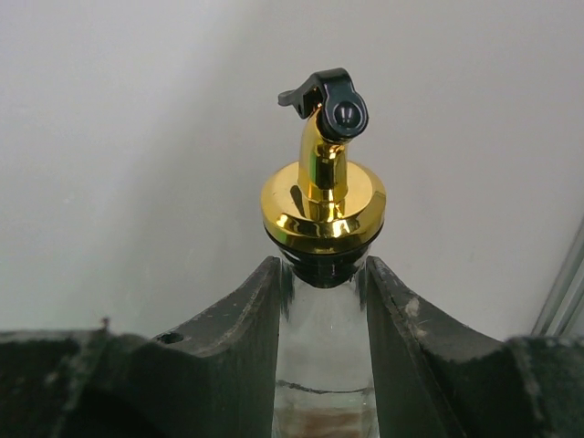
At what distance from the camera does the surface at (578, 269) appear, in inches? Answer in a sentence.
The surface at (578, 269) appears at a camera distance of 17.9 in.
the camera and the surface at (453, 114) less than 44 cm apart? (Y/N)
Y
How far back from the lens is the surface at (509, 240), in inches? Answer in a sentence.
In camera coordinates, the surface at (509, 240) has a depth of 16.5 in.
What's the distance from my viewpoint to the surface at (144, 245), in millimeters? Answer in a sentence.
Relative to the camera, the surface at (144, 245) sits at a depth of 318 mm.
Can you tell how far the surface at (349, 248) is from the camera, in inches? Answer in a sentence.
In camera coordinates, the surface at (349, 248) has a depth of 4.2 in.
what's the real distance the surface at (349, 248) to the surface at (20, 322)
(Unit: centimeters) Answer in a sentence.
The surface at (20, 322) lies at a distance from the surface at (349, 248) of about 34.0 cm.
